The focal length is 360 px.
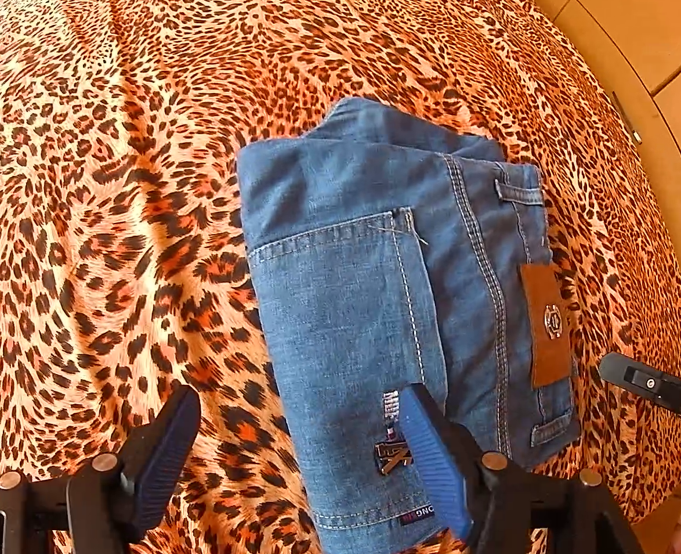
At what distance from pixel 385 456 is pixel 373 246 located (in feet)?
0.415

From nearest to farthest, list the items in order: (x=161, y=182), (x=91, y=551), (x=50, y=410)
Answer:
1. (x=91, y=551)
2. (x=50, y=410)
3. (x=161, y=182)

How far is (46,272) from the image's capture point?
19.5cm

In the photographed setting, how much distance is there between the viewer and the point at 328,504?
7.01 inches

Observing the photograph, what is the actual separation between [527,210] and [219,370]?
267mm

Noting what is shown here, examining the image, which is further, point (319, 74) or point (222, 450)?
point (319, 74)

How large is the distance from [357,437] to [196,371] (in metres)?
0.106

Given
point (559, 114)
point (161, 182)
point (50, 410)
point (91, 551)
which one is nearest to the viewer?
point (91, 551)

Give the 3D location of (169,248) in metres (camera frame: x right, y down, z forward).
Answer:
(-0.115, -0.021, 0.223)

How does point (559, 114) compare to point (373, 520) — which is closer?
point (373, 520)

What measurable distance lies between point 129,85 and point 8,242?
0.581 ft

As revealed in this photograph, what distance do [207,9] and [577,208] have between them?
1.549ft

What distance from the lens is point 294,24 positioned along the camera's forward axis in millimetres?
321

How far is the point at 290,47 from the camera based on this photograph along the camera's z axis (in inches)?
12.06

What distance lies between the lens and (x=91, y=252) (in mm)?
209

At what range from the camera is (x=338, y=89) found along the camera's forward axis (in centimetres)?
30.0

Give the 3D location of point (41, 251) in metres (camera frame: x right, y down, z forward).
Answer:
(-0.219, -0.023, 0.197)

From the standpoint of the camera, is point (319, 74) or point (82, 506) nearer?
point (82, 506)

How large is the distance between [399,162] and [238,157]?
11.4cm

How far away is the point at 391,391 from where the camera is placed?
0.203 meters

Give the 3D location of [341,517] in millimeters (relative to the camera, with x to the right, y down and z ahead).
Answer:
(4, 140, 175)

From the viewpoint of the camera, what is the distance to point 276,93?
0.930 ft

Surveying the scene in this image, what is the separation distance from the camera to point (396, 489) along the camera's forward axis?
0.185 meters
